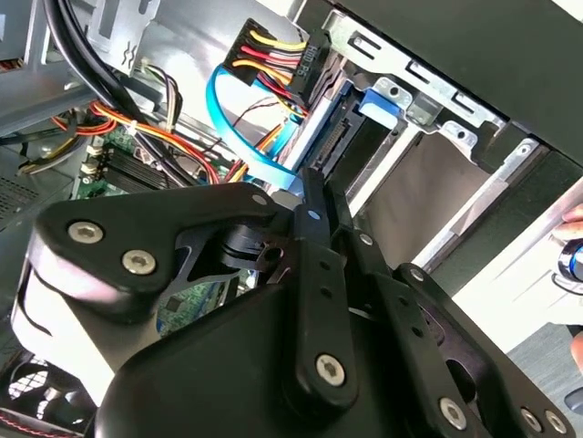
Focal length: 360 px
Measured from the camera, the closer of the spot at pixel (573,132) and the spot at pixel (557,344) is the spot at pixel (573,132).
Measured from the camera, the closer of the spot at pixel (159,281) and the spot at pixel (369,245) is the spot at pixel (159,281).
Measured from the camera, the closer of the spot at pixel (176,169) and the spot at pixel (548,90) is the spot at pixel (548,90).
